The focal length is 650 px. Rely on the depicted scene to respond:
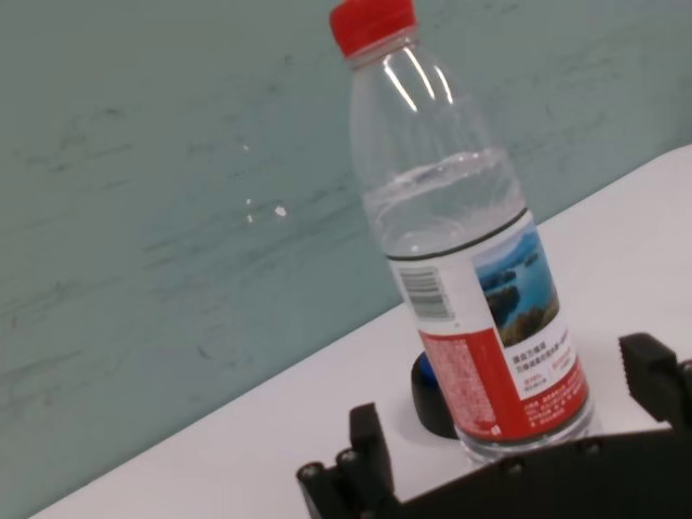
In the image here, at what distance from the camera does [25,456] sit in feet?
1.565

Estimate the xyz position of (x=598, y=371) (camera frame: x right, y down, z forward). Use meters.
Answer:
(0.142, 0.058, 0.380)

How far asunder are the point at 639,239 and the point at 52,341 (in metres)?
0.462

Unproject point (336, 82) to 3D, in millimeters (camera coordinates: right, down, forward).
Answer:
(-14, -160, 551)

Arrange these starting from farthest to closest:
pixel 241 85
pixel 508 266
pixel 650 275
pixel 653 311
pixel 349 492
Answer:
pixel 241 85 → pixel 650 275 → pixel 653 311 → pixel 508 266 → pixel 349 492

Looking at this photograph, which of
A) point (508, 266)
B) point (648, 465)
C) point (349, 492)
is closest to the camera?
point (648, 465)

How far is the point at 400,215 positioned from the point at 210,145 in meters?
0.293

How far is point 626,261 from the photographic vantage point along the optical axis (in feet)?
1.659

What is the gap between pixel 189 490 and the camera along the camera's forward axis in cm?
42.9

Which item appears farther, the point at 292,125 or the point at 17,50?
the point at 292,125

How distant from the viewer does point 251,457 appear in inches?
17.23

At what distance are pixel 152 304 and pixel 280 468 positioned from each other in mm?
174

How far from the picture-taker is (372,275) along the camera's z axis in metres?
0.586

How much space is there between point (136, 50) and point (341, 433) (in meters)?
0.311

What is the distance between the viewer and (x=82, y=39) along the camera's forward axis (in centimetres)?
46.2

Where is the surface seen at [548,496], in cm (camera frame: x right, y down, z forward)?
(4.2, 4.8, 14.0)

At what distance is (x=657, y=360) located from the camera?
0.601 feet

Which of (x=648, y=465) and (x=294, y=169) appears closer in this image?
(x=648, y=465)

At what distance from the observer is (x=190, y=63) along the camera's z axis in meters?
0.496

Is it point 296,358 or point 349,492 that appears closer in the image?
point 349,492

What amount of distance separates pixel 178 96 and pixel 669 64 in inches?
21.10

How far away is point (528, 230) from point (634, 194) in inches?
17.10

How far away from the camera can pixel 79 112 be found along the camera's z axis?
467mm
